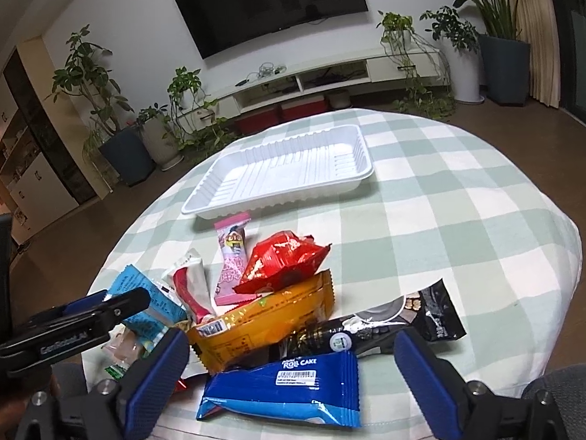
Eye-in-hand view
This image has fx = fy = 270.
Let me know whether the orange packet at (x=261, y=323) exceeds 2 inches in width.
No.
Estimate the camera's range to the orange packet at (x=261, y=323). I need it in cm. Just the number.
18.6
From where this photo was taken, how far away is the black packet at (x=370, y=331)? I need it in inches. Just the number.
7.0
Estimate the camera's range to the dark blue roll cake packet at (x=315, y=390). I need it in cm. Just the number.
15.2
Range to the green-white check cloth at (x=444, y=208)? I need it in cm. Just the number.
27.1
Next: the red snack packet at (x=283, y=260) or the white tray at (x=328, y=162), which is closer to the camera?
red snack packet
